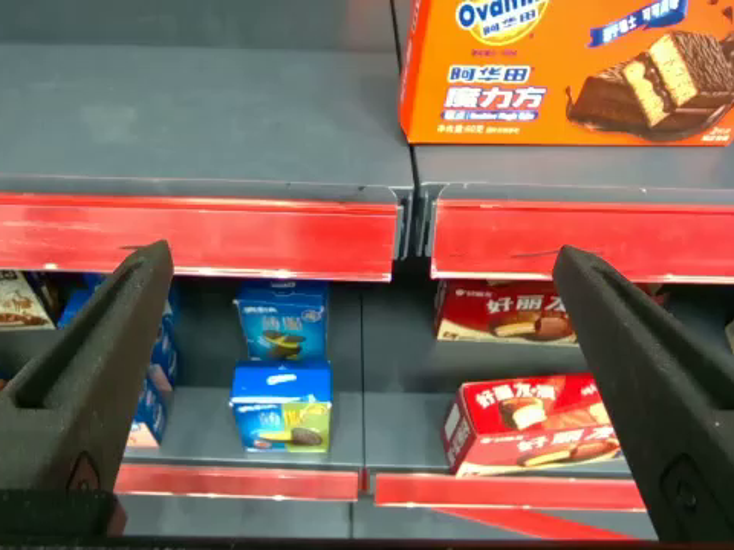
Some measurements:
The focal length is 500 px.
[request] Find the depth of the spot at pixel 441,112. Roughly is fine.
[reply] 10 in.
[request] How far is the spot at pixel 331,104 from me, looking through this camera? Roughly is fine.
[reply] Roughly 12 in from the viewpoint.
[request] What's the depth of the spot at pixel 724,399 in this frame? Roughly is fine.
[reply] 3 in.
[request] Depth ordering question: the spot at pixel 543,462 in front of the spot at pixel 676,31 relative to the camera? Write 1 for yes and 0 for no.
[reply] 0
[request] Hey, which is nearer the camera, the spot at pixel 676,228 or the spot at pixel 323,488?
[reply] Should be the spot at pixel 676,228.
